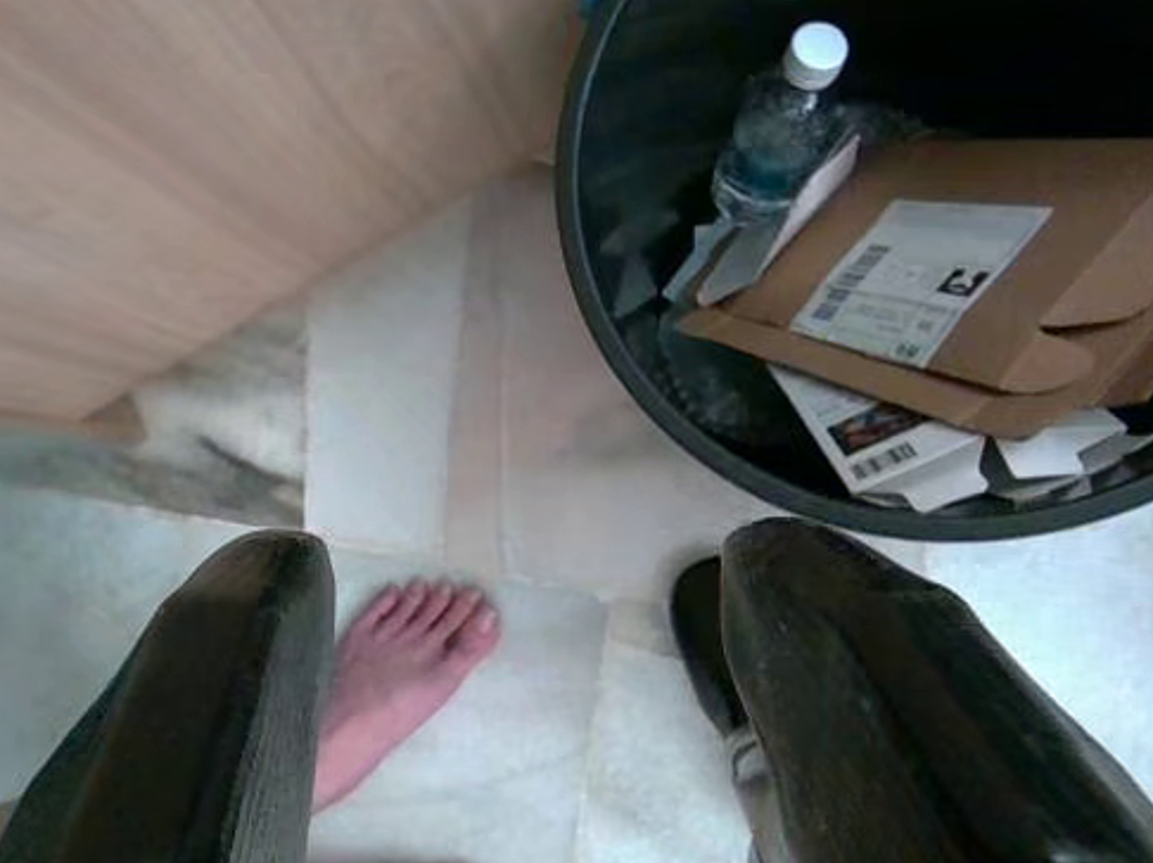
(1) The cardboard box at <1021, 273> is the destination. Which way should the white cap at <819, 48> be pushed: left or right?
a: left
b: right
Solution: b
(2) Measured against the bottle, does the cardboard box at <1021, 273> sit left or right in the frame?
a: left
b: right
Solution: b
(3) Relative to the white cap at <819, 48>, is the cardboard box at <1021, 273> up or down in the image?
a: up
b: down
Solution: b
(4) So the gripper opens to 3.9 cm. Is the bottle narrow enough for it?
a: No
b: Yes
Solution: a
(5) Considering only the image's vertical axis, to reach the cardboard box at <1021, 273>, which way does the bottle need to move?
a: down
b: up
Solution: a
